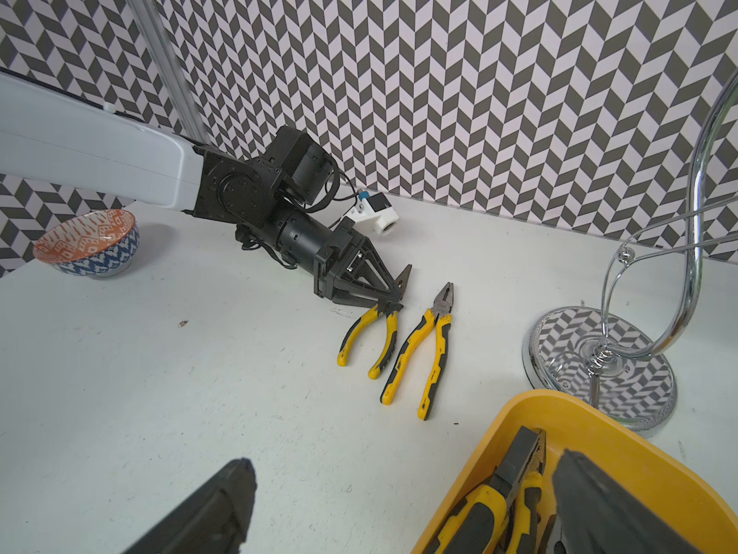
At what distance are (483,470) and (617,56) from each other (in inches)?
18.36

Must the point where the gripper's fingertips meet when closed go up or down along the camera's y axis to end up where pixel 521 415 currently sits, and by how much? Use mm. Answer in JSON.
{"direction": "down", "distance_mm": 53}

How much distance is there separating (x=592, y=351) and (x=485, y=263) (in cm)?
18.2

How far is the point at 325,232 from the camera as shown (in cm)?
36.3

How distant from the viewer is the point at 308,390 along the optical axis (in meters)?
0.326

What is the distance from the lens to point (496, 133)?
48.1 cm

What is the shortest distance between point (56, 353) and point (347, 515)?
15.16 inches

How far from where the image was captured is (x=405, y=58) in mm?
482

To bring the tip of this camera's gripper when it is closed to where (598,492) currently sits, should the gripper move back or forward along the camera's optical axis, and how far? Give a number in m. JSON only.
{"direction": "back", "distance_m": 0.029}

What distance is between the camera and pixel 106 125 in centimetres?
25.4

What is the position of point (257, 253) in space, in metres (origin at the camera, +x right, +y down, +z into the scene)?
(-0.173, -0.033, 0.495)

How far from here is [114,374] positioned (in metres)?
0.354

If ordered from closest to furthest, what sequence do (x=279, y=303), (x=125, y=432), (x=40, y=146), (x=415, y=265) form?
1. (x=40, y=146)
2. (x=125, y=432)
3. (x=279, y=303)
4. (x=415, y=265)

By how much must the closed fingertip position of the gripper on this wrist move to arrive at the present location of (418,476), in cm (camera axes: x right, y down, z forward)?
(3.9, 11.0, 17.2)

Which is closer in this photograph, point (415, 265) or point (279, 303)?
point (279, 303)

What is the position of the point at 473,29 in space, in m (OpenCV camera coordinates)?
(0.142, -0.313, 0.425)

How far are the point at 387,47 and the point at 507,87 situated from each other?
0.190 metres

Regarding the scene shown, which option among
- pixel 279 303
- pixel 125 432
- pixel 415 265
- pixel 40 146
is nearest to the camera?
pixel 40 146

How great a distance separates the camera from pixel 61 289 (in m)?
0.454

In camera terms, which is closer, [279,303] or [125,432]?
[125,432]

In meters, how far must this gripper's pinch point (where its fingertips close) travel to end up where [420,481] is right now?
0.207

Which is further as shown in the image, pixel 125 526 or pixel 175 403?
pixel 175 403

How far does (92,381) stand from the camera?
34.9cm

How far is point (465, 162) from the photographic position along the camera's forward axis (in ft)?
1.726

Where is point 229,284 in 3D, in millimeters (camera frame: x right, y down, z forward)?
(-195, 11, 446)

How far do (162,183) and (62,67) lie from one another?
1.685ft

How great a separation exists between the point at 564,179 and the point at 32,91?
588 mm
